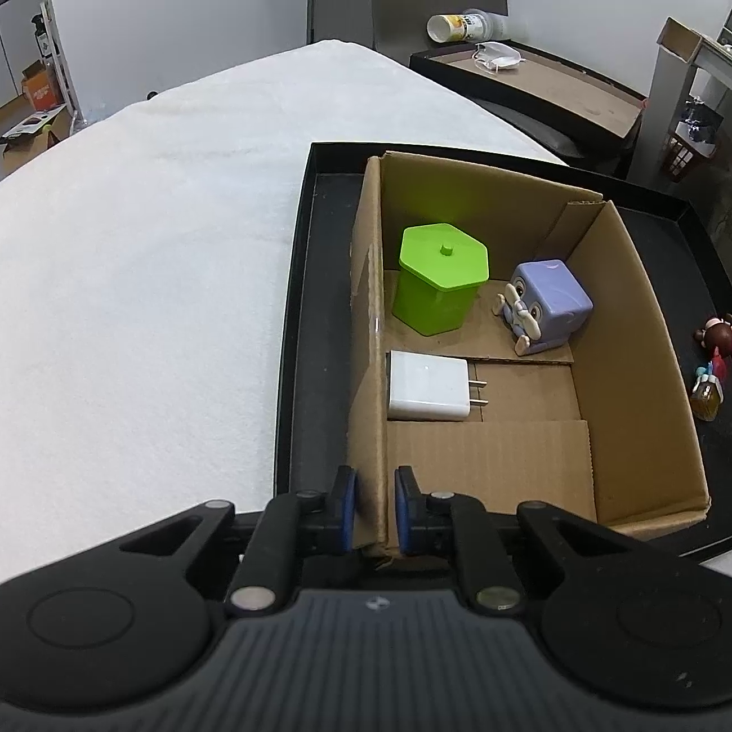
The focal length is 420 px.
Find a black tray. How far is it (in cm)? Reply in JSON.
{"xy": [310, 300], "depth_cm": 28.8}
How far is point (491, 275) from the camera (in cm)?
29.7
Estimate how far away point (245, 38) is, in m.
1.135
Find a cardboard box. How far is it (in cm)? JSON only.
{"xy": [585, 428], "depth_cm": 24.7}
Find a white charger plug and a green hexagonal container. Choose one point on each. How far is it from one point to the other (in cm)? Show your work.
White charger plug: pixel (429, 387), depth ≈ 23.6 cm
Green hexagonal container: pixel (441, 263), depth ≈ 23.6 cm
Difference in the image plane ≈ 7.2 cm
Depth difference = 23.6 − 23.6 = 0.0 cm
Total distance = √(difference in the image plane² + depth difference²) = √(7.2² + 0.0²) = 7.2 cm
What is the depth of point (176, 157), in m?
0.370
